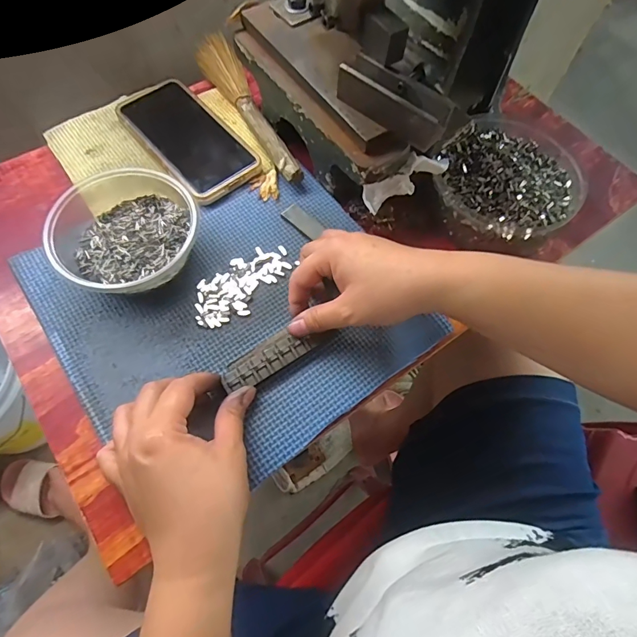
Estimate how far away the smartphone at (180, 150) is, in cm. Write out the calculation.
Edge pixels: (142, 90), (237, 188)
True span parallel to the image plane ~ 13.5 cm
Span in pixels = sqrt((237 - 142)**2 + (188 - 90)**2) = 136 px
Focal length ~ 410 px
Depth = focal length * true span / span in pixels = 410 * 13.5 / 136 = 40.7 cm
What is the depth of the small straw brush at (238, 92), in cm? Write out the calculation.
Edge pixels: (206, 36), (290, 182)
True span parallel to the image plane ~ 17.5 cm
Span in pixels = sqrt((290 - 206)**2 + (182 - 36)**2) = 168 px
Depth = focal length * true span / span in pixels = 410 * 17.5 / 168 = 42.7 cm
